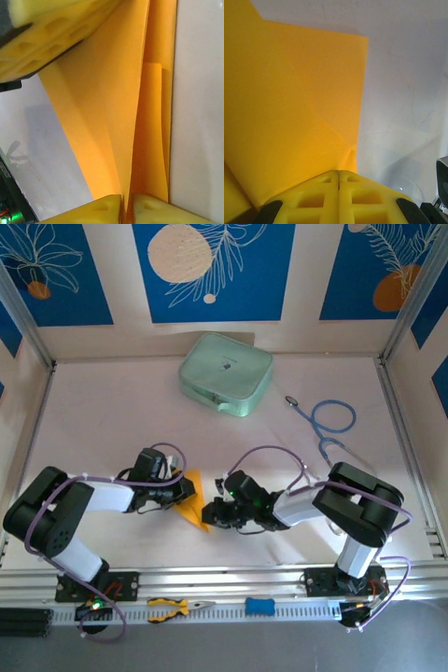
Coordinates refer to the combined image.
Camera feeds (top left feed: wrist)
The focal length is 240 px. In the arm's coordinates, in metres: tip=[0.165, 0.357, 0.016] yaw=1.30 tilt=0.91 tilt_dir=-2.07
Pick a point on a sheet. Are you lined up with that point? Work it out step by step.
Sheet: pixel (113, 107)
Where the gripper would land if lowered straight down: (127, 206)
Error right in the picture ≈ -0.013 m
Error up in the picture ≈ 0.037 m
Picture right, in the arm's axes = (cos(yaw), sin(yaw)) = (cos(1.30), sin(1.30)) = (0.267, 0.964)
Picture up, in the arm's axes = (-sin(yaw), cos(yaw)) = (-0.964, 0.267)
Move = error right × picture right + error up × picture up = -0.013 × (0.267, 0.964) + 0.037 × (-0.964, 0.267) = (-0.039, -0.003) m
Target = tip + move = (0.165, 0.357) + (-0.039, -0.003) = (0.126, 0.354) m
Distance to move = √((-0.039)² + (-0.003)²) = 0.039 m
Lined up (within 0.02 m)? 0.039 ≥ 0.02, so no
